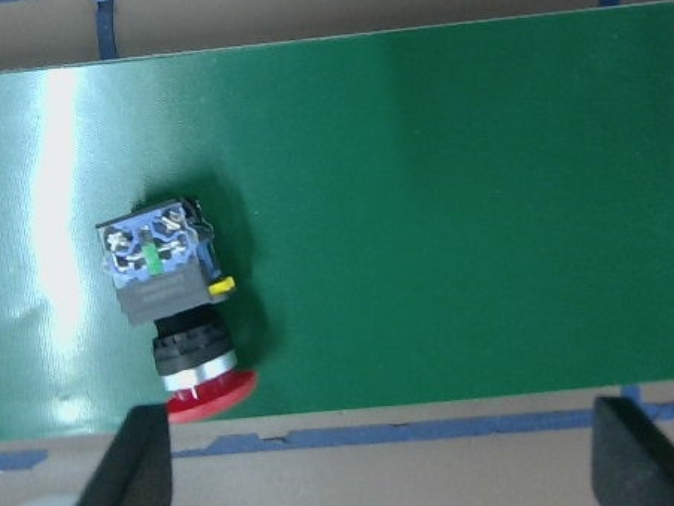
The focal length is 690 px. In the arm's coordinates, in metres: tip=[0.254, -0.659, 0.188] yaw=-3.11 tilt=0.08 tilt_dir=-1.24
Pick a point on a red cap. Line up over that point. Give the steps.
Red cap: at (213, 396)
Going straight down, the gripper lands at: (363, 298)
Error right in the picture ≈ -0.058 m
Error up in the picture ≈ -0.034 m
Picture right, in the arm's axes = (cos(yaw), sin(yaw)) = (cos(-3.11), sin(-3.11)) = (-1.000, -0.032)
Picture up, in the arm's axes = (-sin(yaw), cos(yaw)) = (0.032, -1.000)
Move = error right × picture right + error up × picture up = -0.058 × (-1.000, -0.032) + (-0.034) × (0.032, -1.000) = (0.057, 0.036) m
New position = tip + move = (0.254, -0.659) + (0.057, 0.036) = (0.311, -0.623) m
Distance to move = √(0.057² + 0.036²) = 0.067 m
Already lined up (within 0.02 m)? 0.067 ≥ 0.02, so no
